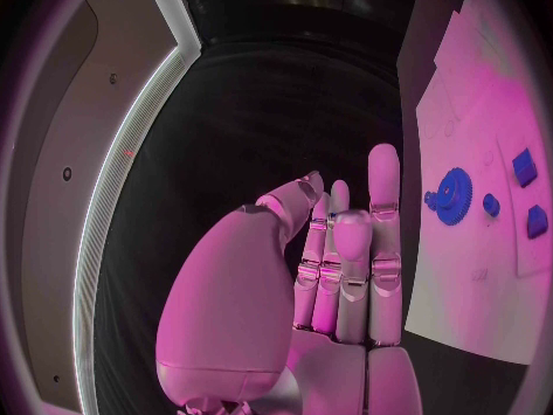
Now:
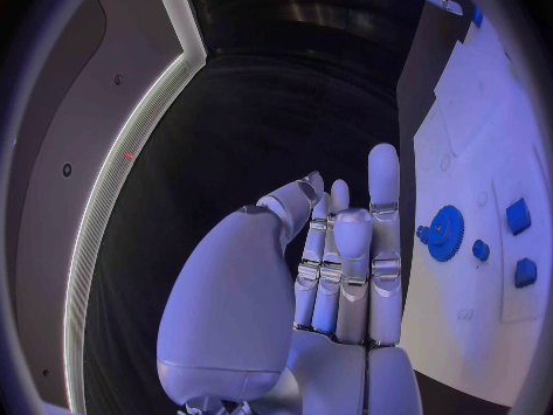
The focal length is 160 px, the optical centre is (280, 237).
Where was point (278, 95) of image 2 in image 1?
[277, 79]
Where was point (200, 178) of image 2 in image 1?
[201, 167]
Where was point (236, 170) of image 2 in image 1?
[238, 155]
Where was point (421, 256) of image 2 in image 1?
[430, 223]
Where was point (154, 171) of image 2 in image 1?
[155, 165]
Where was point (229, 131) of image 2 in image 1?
[229, 118]
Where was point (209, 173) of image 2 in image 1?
[211, 161]
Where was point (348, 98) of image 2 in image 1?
[348, 78]
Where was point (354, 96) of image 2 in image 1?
[354, 76]
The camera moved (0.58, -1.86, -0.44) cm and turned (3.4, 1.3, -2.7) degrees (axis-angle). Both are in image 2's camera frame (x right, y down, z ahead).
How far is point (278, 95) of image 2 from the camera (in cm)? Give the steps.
In image 1: (277, 79)
Lens distortion: too large to triangulate
Estimated depth ≈ 77.8 cm
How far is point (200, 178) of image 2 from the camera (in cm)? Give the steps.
In image 1: (201, 167)
Lens distortion: too large to triangulate
Estimated depth ≈ 71.4 cm
